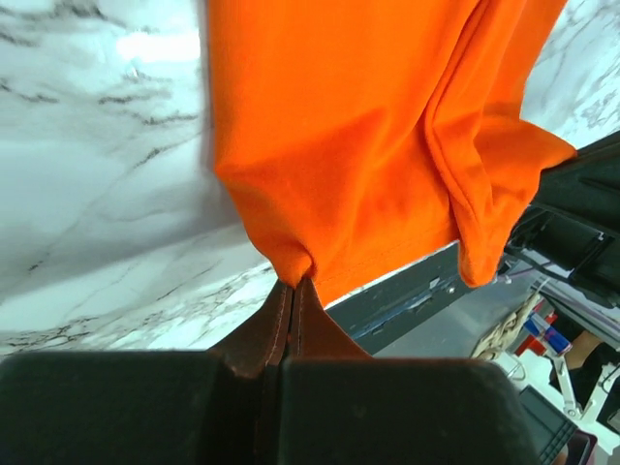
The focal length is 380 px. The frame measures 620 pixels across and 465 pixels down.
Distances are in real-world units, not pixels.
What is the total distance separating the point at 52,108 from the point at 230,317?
0.134m

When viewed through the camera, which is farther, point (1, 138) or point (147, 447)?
point (1, 138)

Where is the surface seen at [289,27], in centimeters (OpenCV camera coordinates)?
(-0.8, -6.7, 12.1)

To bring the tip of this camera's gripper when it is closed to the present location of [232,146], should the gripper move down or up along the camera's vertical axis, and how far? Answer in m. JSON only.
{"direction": "up", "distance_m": 0.051}

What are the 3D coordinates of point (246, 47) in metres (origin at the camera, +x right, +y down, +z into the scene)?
(-0.020, -0.059, 0.117)

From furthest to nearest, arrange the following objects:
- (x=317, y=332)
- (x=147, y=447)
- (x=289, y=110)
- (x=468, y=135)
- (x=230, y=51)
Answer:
1. (x=468, y=135)
2. (x=289, y=110)
3. (x=230, y=51)
4. (x=317, y=332)
5. (x=147, y=447)

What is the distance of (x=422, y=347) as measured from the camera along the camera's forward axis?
521mm

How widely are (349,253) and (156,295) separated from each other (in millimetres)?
85

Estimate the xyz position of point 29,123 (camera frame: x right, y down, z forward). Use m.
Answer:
(-0.074, -0.030, 0.099)

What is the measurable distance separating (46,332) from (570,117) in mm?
420

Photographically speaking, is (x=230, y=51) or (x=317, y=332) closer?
(x=317, y=332)

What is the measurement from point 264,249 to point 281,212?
1.6cm

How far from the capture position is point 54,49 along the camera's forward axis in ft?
0.304

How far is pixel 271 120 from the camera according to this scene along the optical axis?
0.136 meters

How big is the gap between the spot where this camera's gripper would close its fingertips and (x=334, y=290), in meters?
0.025

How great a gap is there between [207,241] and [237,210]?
25 millimetres

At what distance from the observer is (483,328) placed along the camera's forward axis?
0.745m

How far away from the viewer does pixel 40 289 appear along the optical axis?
0.128 m

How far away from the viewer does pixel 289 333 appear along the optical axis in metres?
0.090

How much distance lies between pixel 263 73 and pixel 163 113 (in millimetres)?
35

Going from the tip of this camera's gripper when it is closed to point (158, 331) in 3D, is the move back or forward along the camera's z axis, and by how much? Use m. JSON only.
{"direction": "forward", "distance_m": 0.029}

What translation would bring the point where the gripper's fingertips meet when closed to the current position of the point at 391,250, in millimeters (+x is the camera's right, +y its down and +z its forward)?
(44, -12, 33)

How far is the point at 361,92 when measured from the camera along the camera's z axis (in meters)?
0.154

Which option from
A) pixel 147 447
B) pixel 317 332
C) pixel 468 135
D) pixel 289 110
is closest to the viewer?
pixel 147 447

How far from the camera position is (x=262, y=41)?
118 mm

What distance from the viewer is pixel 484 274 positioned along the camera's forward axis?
20.2 centimetres
